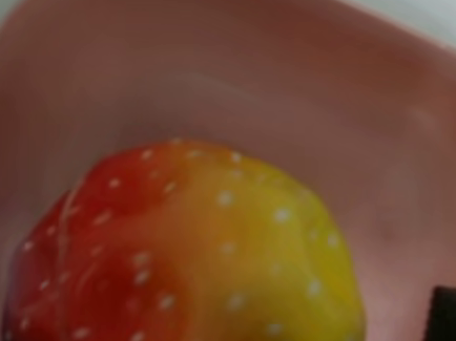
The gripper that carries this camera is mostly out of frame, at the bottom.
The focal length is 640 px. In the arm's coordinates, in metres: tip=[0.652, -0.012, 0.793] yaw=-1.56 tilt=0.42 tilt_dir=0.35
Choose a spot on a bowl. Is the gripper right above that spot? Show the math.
Bowl: at (351, 100)
Going straight down, the gripper lands at: (208, 332)
Error right in the picture ≈ 0.028 m
Error up in the picture ≈ 0.046 m
Picture right, in the arm's axes = (cos(yaw), sin(yaw)) = (cos(-1.56), sin(-1.56)) = (0.011, -1.000)
Picture up, in the arm's axes = (-sin(yaw), cos(yaw)) = (1.000, 0.011)
Move = error right · picture right + error up · picture up = 0.028 · (0.011, -1.000) + 0.046 · (1.000, 0.011) = (0.046, -0.027) m
Target = tip + move = (0.652, -0.012) + (0.046, -0.027) = (0.698, -0.039) m
Distance to move = √(0.046² + (-0.027)²) = 0.053 m
Lined up (within 0.02 m)? 0.053 ≥ 0.02, so no
